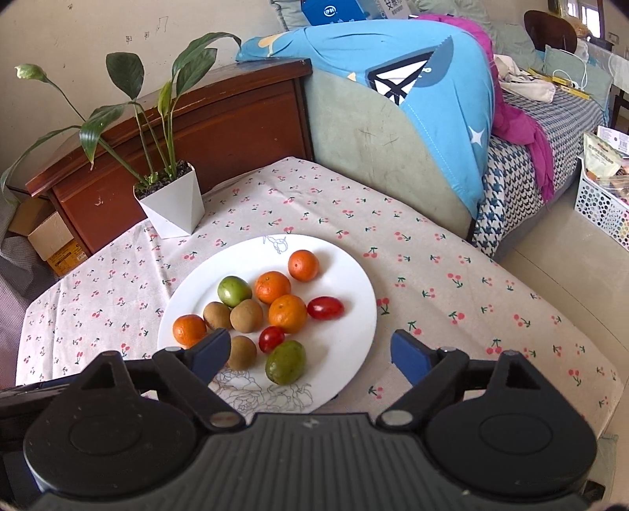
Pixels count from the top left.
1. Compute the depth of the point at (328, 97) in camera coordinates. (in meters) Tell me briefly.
The point at (328, 97) lies at roughly 0.422 m from the camera.
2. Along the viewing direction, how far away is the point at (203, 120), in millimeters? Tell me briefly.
The estimated depth of the point at (203, 120) from the camera is 393 mm.
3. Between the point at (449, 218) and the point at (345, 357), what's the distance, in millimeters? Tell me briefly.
distance from the point at (449, 218) to the point at (345, 357) is roughly 248 mm
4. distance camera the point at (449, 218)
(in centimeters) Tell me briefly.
From the lens, the point at (449, 218) is about 35.3 cm away.
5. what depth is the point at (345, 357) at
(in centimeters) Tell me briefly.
Looking through the camera, the point at (345, 357) is about 21.3 cm away.
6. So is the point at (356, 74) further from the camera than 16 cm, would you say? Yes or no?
Yes
